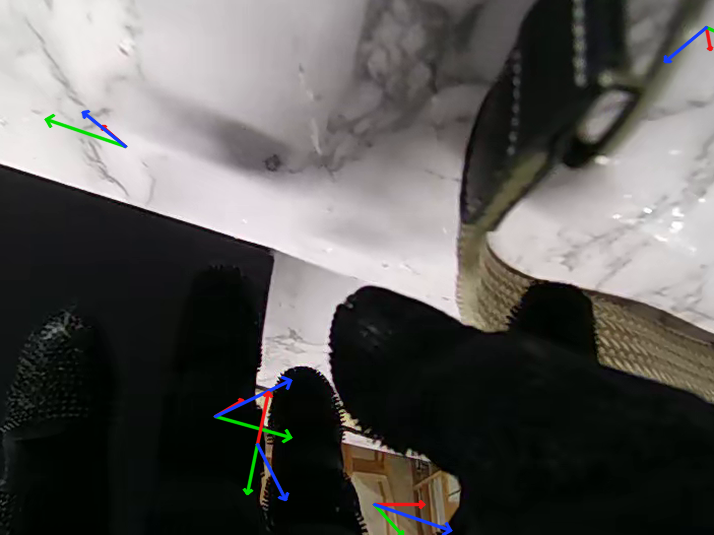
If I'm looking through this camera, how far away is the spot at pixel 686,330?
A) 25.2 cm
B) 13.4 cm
A
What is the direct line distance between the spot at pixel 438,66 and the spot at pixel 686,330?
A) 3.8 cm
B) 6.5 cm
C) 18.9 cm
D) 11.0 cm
C
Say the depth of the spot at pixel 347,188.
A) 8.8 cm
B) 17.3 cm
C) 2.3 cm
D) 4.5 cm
B
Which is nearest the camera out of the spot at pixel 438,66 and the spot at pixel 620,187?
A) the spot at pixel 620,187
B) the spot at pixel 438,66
B
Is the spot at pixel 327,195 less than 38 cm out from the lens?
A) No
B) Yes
B
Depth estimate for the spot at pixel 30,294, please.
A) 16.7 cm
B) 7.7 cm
A
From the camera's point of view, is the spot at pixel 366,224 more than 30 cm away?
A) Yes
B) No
B
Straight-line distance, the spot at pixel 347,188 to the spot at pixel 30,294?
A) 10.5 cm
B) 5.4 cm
A
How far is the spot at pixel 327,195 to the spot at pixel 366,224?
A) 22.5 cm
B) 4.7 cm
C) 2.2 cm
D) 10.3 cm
C
